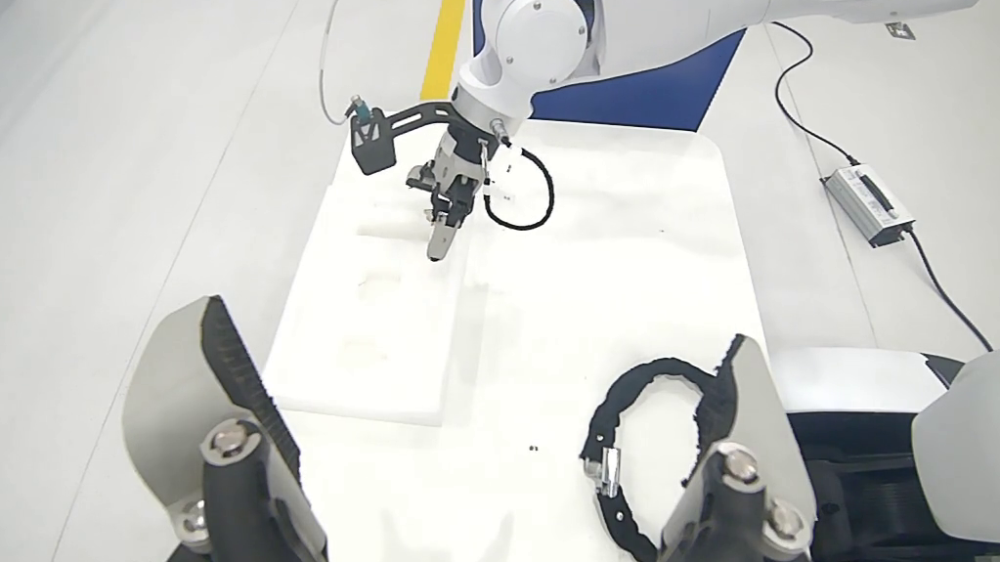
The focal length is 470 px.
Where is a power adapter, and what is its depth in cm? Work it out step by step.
Location: (856, 189)
Edges: (842, 168), (898, 239)
Size in pixels = √((898 - 842)² + (239 - 168)²) = 90 px
True size ≈ 28.7 cm
Distance from the camera = focal length · true size / size in pixels = 470 · 28.7 / 90 = 149.9 cm
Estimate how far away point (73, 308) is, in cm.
124.5
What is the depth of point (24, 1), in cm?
199.8
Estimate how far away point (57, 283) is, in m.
1.281
